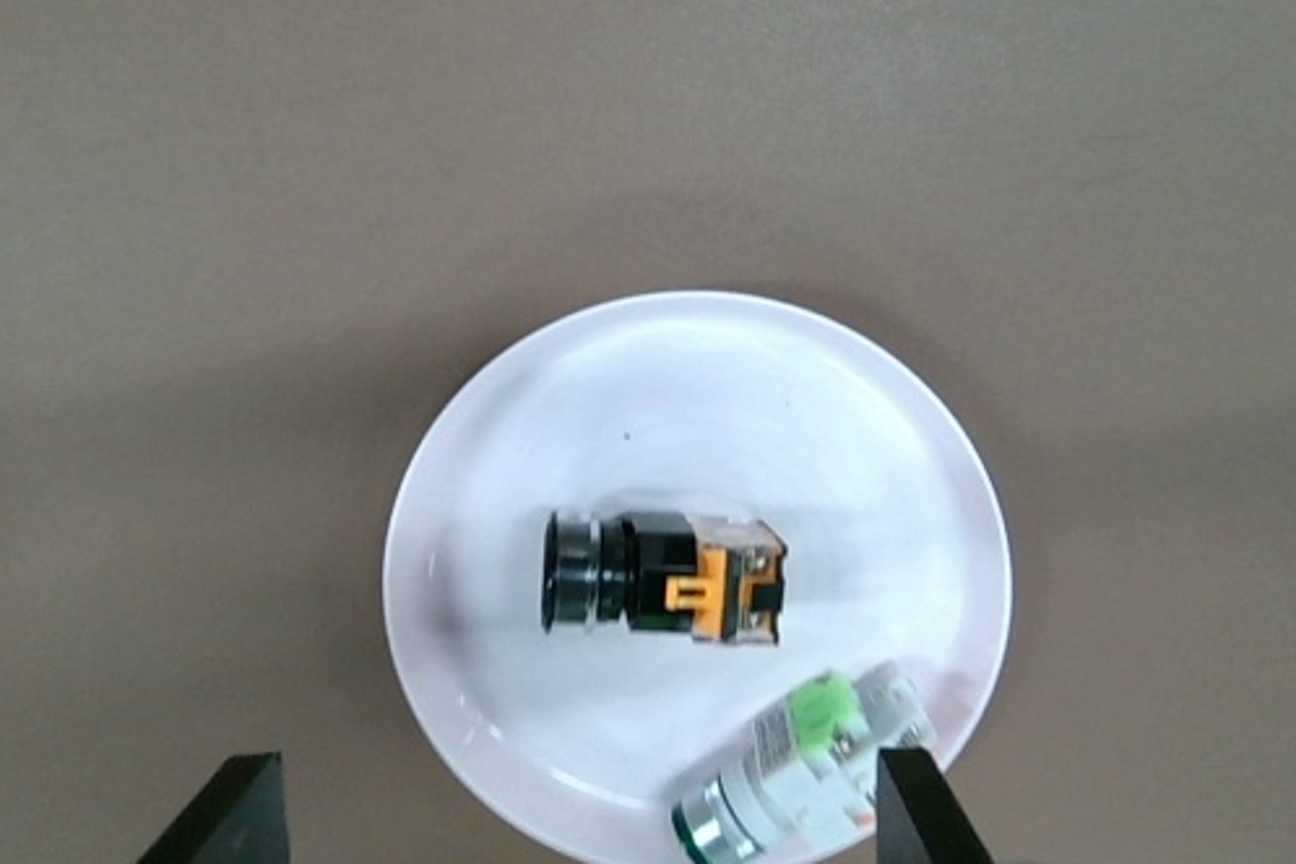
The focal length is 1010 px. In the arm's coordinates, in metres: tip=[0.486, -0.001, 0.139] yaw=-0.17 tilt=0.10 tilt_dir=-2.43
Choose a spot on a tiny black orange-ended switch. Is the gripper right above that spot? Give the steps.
Tiny black orange-ended switch: pixel (654, 568)
Going straight down, the gripper lands at: (630, 530)
Error right in the picture ≈ 0.007 m
Error up in the picture ≈ -0.007 m
Picture right, in the arm's axes = (cos(yaw), sin(yaw)) = (cos(-0.17), sin(-0.17)) = (0.986, -0.169)
Picture up, in the arm's axes = (-sin(yaw), cos(yaw)) = (0.169, 0.986)
Move = error right × picture right + error up × picture up = 0.007 × (0.986, -0.169) + (-0.007) × (0.169, 0.986) = (0.006, -0.008) m
New position = tip + move = (0.486, -0.001) + (0.006, -0.008) = (0.492, -0.009) m
Length of the move = √(0.006² + (-0.008)²) = 0.010 m
Lined up (within 0.02 m)? 0.010 < 0.02, so yes
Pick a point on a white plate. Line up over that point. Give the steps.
White plate: pixel (711, 404)
Going straight down, the gripper lands at: (630, 530)
Error right in the picture ≈ 0.023 m
Error up in the picture ≈ 0.031 m
Picture right, in the arm's axes = (cos(yaw), sin(yaw)) = (cos(-0.17), sin(-0.17)) = (0.986, -0.169)
Picture up, in the arm's axes = (-sin(yaw), cos(yaw)) = (0.169, 0.986)
Move = error right × picture right + error up × picture up = 0.023 × (0.986, -0.169) + 0.031 × (0.169, 0.986) = (0.028, 0.027) m
New position = tip + move = (0.486, -0.001) + (0.028, 0.027) = (0.514, 0.026) m
Length of the move = √(0.028² + 0.027²) = 0.039 m
Lined up to begin with (within 0.02 m)? 0.039 ≥ 0.02, so no
